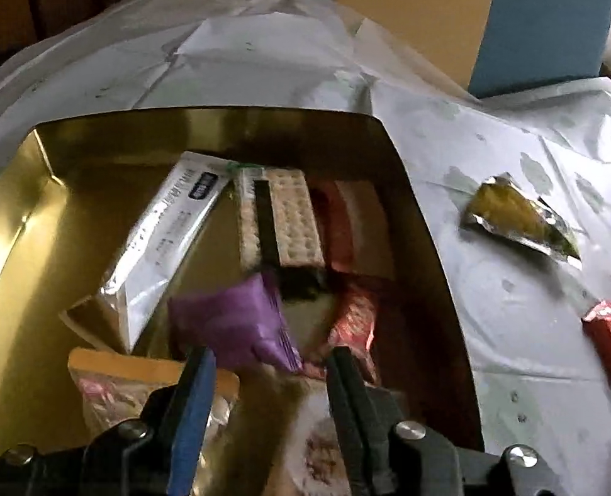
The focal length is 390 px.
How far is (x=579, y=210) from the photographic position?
0.35 meters

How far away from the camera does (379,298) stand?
0.22 meters

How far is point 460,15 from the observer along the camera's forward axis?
0.76 metres

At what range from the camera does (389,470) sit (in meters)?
0.07

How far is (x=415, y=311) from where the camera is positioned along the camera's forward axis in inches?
8.14

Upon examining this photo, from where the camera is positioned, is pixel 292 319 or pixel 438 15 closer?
pixel 292 319

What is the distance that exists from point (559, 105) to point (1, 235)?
3.595 feet

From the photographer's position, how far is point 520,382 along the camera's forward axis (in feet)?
0.70

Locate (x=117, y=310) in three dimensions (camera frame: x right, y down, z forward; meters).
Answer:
(-0.096, 0.032, 0.181)

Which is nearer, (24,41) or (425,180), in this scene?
(425,180)

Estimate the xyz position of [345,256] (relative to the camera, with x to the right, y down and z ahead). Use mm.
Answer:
(24, 5, 231)

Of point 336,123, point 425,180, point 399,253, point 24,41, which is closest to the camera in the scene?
point 399,253

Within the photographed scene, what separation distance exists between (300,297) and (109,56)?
15.74 inches

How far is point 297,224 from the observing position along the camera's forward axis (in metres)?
0.23

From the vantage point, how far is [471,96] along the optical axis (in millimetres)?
839

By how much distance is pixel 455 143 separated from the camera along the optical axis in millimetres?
372

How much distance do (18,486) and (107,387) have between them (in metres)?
0.11

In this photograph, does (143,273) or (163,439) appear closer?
(163,439)

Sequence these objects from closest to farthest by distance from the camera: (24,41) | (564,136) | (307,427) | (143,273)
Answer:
1. (307,427)
2. (143,273)
3. (564,136)
4. (24,41)

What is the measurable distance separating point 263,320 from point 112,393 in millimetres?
79

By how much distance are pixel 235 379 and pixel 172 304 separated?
5.3cm

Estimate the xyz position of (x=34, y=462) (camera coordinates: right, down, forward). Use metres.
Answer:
(-0.053, 0.044, 0.055)

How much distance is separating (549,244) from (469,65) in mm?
750
